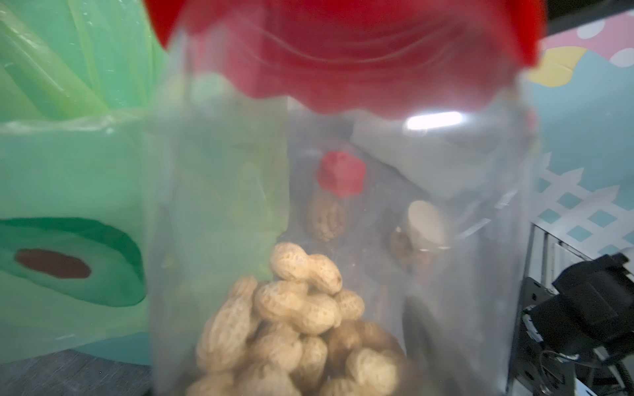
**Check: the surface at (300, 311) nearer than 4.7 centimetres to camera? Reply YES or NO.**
NO

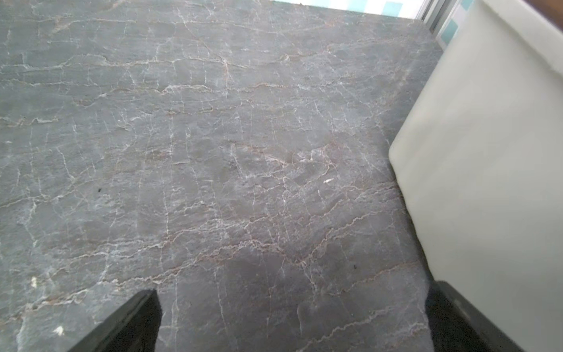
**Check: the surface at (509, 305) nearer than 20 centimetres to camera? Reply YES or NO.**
YES

